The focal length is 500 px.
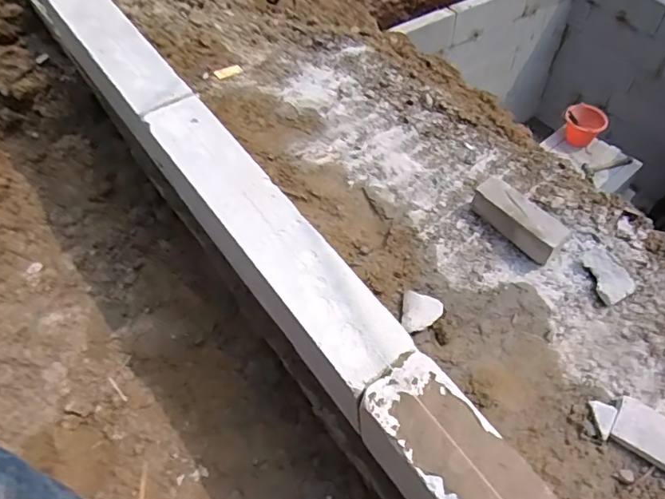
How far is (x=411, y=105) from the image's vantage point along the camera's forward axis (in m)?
1.155

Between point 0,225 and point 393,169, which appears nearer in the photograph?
point 393,169

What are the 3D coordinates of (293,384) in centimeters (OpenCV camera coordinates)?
(-6.4, 24.0, 90.1)

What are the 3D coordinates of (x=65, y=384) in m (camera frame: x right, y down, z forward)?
(-0.471, 0.244, 0.981)

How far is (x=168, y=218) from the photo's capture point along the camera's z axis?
113.5cm

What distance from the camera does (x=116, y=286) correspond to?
110.1 centimetres

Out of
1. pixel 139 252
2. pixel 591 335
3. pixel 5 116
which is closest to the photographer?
pixel 591 335

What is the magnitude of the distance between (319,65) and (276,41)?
0.531 feet

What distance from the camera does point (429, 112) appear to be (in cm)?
113.7

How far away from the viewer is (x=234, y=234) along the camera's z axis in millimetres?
696

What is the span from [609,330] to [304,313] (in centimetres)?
54.6

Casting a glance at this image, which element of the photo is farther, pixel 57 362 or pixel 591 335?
pixel 57 362

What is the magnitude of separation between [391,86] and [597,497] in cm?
95.6

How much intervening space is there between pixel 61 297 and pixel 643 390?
111.0 centimetres

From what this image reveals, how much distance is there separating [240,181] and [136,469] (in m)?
0.525

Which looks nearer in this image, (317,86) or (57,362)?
(57,362)

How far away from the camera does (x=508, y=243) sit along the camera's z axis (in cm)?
92.4

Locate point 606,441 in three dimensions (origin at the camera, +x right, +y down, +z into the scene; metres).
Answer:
(0.420, 0.296, 0.704)

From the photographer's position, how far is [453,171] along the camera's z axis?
1031mm

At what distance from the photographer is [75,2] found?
95.8 cm

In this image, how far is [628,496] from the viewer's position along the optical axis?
0.666m

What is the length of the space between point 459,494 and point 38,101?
129.5cm

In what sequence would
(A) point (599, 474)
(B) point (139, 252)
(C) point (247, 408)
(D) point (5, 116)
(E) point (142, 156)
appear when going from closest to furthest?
(A) point (599, 474)
(C) point (247, 408)
(E) point (142, 156)
(B) point (139, 252)
(D) point (5, 116)
